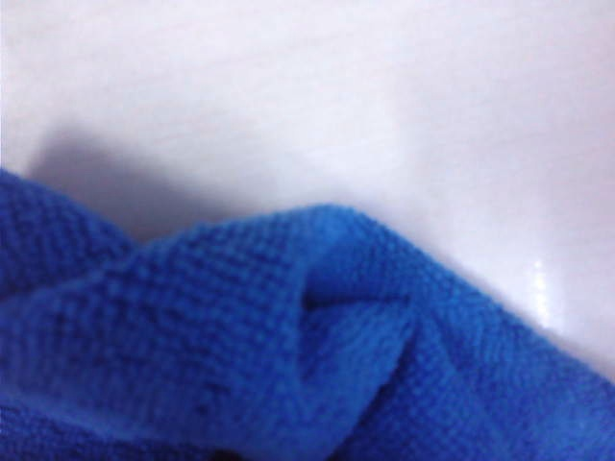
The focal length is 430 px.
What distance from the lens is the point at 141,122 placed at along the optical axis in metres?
0.078

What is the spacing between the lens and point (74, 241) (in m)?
0.076

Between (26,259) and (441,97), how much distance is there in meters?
0.076

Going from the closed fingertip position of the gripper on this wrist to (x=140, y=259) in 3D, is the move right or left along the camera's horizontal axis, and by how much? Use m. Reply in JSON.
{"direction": "left", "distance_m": 0.020}

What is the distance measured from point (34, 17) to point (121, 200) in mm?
34

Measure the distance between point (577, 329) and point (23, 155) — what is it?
0.116 m

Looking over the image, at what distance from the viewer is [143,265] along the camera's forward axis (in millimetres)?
73

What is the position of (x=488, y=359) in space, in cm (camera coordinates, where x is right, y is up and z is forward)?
(3.8, -2.8, 9.5)

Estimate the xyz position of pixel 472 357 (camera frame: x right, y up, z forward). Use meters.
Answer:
(0.034, -0.027, 0.095)

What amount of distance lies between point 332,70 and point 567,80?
41 millimetres

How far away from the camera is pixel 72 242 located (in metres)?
0.076

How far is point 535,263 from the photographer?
8.8 centimetres

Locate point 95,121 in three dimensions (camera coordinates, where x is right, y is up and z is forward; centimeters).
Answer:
(-3.9, 2.0, 7.8)

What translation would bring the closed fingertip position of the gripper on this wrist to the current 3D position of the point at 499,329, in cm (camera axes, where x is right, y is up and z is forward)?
(4.9, 1.7, 0.0)

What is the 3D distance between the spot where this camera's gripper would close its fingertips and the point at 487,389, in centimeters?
4.7

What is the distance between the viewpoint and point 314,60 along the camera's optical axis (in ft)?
0.251

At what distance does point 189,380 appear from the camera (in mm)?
74

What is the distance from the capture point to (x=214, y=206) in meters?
0.084

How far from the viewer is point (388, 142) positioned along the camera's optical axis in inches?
3.12

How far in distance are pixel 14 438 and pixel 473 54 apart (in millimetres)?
112

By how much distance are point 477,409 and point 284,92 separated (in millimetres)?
77
